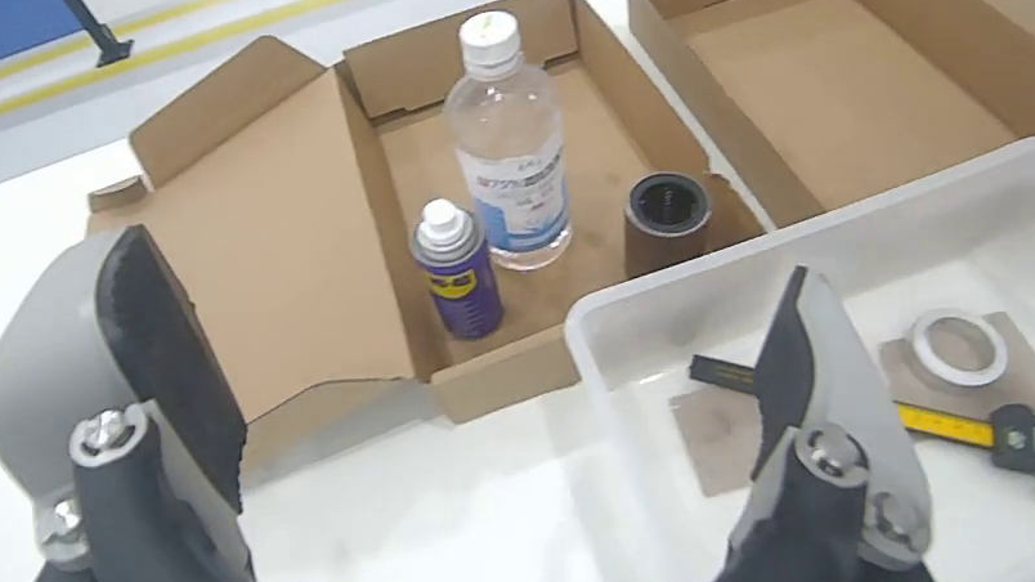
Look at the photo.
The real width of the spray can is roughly 38 millimeters.
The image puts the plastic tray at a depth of 350 millimeters.
